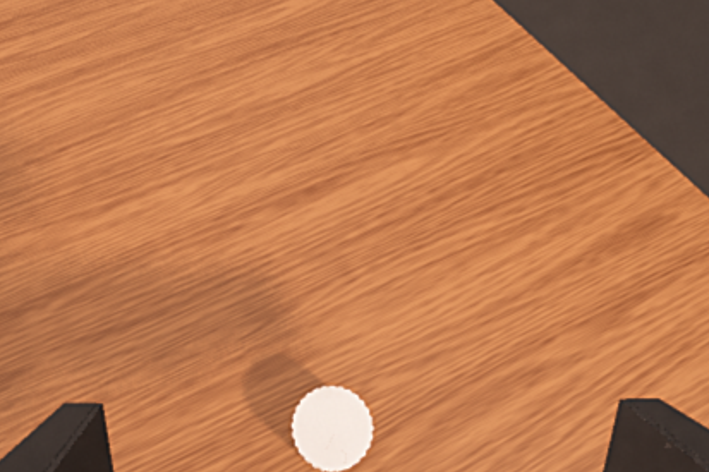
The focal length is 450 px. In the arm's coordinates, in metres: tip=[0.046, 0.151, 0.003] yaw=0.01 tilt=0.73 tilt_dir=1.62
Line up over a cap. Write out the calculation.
Cap: at (332, 428)
Going straight down, the gripper lands at: (341, 465)
Offset right in the picture ~ -0.002 m
Offset up in the picture ~ 0.011 m
Picture right, in the arm's axes = (cos(yaw), sin(yaw)) = (cos(0.01), sin(0.01)) = (1.000, 0.010)
Picture up, in the arm's axes = (-sin(yaw), cos(yaw)) = (-0.010, 1.000)
Move = offset right * picture right + offset up * picture up = -0.002 * (1.000, 0.010) + 0.011 * (-0.010, 1.000) = (-0.002, 0.011) m
Goal = tip + move = (0.046, 0.151) + (-0.002, 0.011) = (0.044, 0.162) m
Length of the move = sqrt((-0.002)**2 + 0.011**2) = 0.011 m
Lined up before moving (within 0.02 m)? 0.011 < 0.02, so yes
